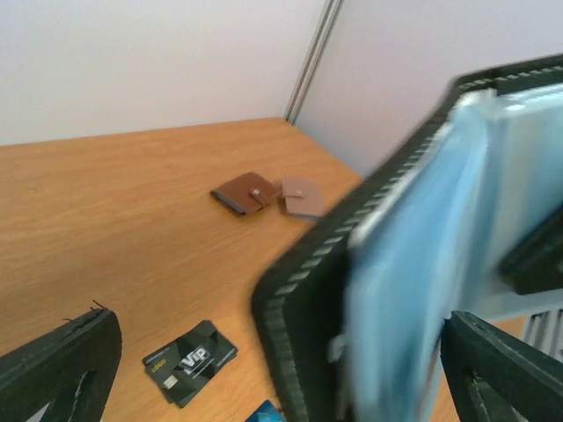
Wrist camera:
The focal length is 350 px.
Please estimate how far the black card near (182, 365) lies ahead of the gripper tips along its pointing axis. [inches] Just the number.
6.8
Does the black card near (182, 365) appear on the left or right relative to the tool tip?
left
